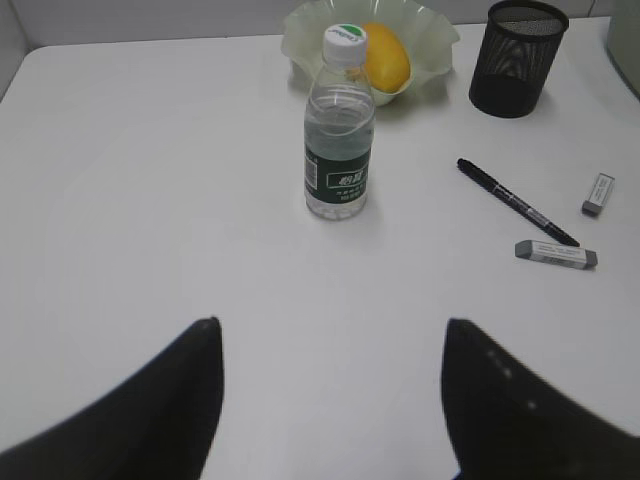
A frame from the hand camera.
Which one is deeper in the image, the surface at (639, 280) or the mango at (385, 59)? the mango at (385, 59)
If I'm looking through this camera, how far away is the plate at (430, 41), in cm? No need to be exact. about 61 cm
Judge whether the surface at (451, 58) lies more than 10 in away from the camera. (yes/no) yes
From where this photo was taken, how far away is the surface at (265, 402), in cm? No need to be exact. about 35 cm
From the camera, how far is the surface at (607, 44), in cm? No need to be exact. about 66 cm
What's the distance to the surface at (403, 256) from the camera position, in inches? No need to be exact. about 17 in
